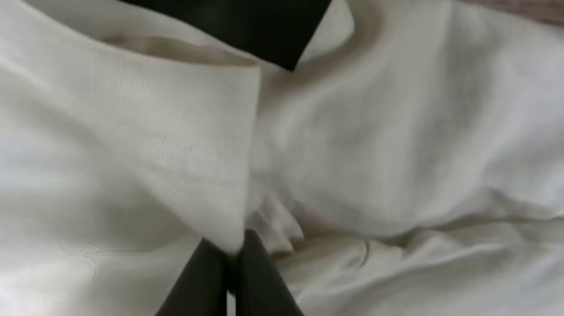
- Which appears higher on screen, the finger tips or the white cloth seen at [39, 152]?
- the white cloth seen at [39, 152]
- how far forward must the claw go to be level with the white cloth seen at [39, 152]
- 1.6 cm
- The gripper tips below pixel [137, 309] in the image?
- no
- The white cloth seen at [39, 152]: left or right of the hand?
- left
